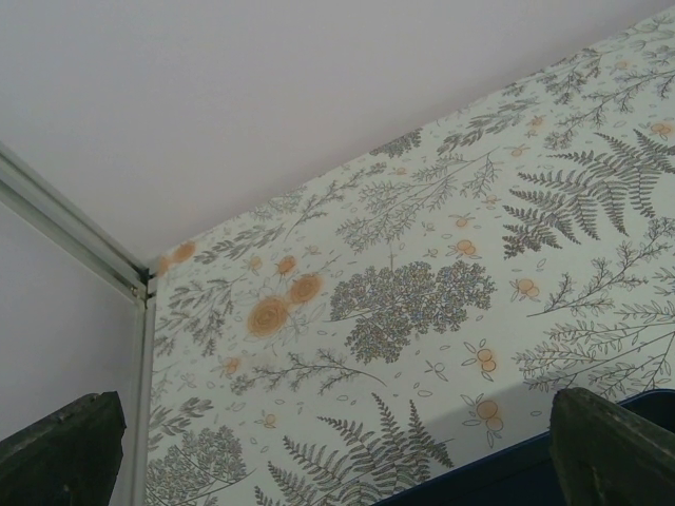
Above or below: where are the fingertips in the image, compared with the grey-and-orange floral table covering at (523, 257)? In the image, the fingertips are below the grey-and-orange floral table covering at (523, 257).
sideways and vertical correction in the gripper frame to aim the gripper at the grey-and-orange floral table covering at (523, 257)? Go 14.3 cm to the right and 7.6 cm down.
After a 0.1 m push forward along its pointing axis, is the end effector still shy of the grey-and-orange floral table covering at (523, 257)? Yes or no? yes
